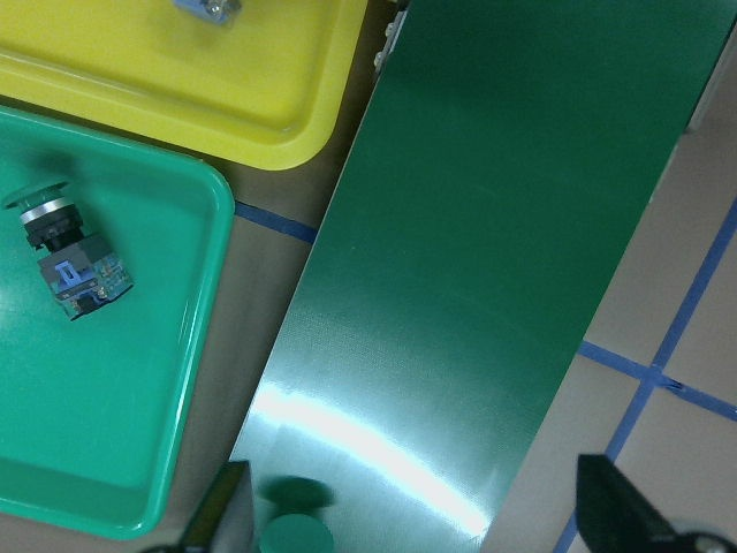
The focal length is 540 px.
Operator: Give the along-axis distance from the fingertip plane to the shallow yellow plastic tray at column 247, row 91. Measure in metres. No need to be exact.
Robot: 0.18 m in the pointing direction.
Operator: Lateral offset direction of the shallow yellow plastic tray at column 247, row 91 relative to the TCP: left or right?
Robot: Left, judging by the image.
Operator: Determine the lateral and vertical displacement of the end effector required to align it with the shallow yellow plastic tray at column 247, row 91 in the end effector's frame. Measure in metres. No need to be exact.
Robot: Move 0.09 m left and 0.15 m up.
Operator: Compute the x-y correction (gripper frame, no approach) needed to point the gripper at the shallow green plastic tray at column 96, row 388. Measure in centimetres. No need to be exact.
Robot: Move the gripper 19 cm left and 4 cm down.
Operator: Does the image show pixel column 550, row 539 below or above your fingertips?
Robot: Pixel column 550, row 539 appears below the fingertips in the image.
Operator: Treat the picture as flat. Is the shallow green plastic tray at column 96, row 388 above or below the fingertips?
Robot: The shallow green plastic tray at column 96, row 388 appears above the fingertips in the picture.
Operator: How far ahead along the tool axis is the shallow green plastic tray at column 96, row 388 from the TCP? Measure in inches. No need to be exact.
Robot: The shallow green plastic tray at column 96, row 388: 7 in.
